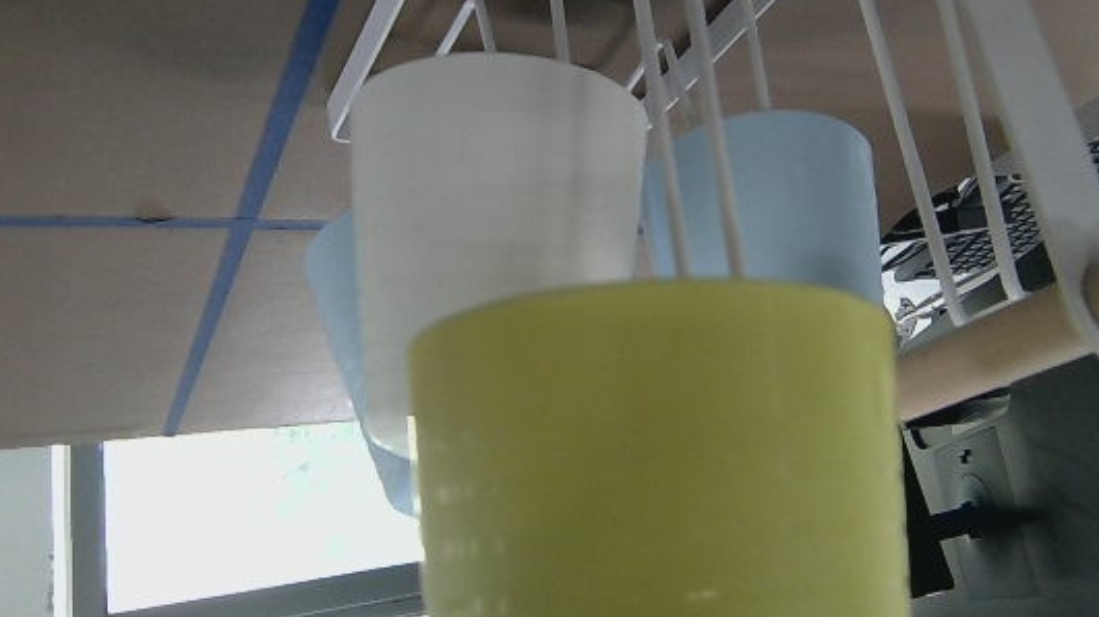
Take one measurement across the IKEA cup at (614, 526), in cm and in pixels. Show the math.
Physical size ≈ 6.2 cm
Edge pixels: (422, 536), (904, 513)
Apparent size = √((904 - 422)² + (536 - 513)²) = 483 px
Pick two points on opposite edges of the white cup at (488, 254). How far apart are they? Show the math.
Physical size ≈ 6.3 cm
Edge pixels: (357, 254), (634, 254)
Apparent size = 634 - 357 = 277 px
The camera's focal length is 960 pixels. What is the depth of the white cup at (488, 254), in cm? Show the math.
Depth = focal length · physical size / apparent size = 960 · 6.3 / 277 = 21.8 cm
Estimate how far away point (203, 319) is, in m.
0.549
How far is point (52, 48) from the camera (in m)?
0.304
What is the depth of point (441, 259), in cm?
19.9
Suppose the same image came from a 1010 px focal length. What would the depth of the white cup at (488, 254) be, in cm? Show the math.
Depth = focal length · physical size / apparent size = 1010 · 6.3 / 277 = 23.0 cm
